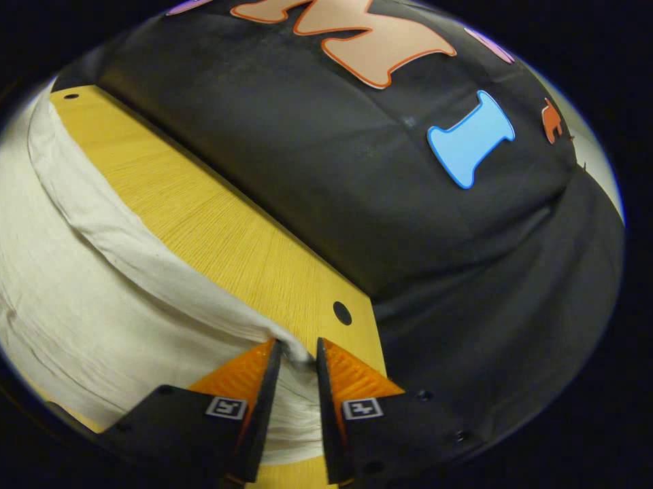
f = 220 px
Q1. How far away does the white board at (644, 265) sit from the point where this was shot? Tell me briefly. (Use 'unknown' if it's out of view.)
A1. unknown

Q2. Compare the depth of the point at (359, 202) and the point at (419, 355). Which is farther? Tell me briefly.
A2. The point at (419, 355) is the more distant one.

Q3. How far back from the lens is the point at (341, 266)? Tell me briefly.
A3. 47.2 centimeters.

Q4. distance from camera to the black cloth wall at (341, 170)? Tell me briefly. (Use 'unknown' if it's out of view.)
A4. Maybe 31.1 centimeters.

